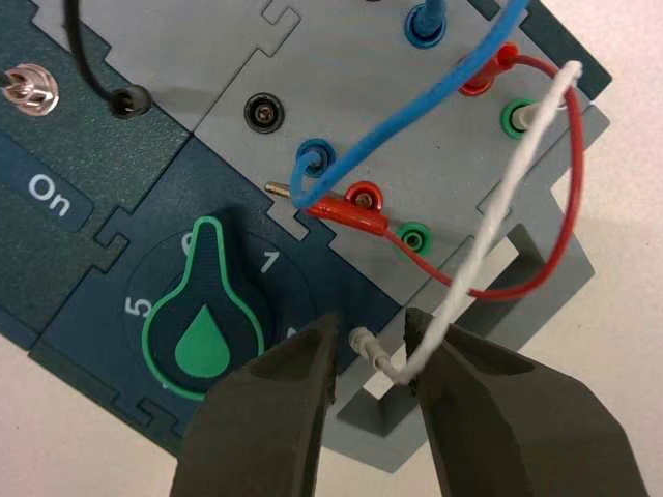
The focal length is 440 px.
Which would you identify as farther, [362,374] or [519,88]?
[362,374]

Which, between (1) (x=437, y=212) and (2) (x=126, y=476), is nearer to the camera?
(1) (x=437, y=212)

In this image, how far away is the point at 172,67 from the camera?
15.1 cm

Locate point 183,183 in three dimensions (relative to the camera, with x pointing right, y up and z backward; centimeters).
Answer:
(-5.2, 2.3, -15.9)

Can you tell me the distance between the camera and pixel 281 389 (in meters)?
0.083

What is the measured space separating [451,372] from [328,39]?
0.370 feet

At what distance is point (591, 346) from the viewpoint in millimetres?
260

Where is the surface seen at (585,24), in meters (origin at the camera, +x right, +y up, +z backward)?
(0.132, 0.117, -0.221)

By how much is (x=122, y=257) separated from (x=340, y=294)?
0.268 ft

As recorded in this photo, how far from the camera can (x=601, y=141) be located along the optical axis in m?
0.234

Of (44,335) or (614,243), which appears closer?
(44,335)

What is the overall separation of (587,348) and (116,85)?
27.9 cm

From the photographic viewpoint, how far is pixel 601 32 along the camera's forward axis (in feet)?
0.728

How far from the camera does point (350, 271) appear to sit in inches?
6.47

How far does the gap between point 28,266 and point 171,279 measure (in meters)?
0.053

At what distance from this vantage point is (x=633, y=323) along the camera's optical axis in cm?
25.6

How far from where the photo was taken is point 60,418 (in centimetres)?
28.1
